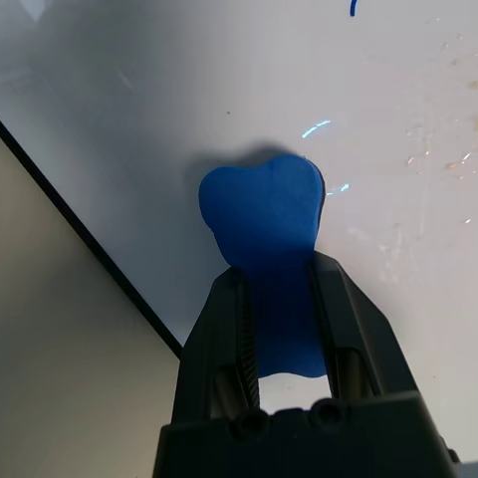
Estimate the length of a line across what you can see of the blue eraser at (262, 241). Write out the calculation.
True size ≈ 7.6 cm
Edges: (262, 162), (262, 376)
Size in the image = 376 − 162 = 214 px
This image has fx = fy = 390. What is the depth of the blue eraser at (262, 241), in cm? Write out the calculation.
Distance = focal length × true size ÷ size in the image = 390 × 7.6 ÷ 214 = 13.9 cm
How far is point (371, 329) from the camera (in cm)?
9.4
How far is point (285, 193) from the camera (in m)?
0.125
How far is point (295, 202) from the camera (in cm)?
12.5
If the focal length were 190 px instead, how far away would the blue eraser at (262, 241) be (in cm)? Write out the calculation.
Distance = focal length × true size ÷ size in the image = 190 × 7.6 ÷ 214 = 6.7 cm
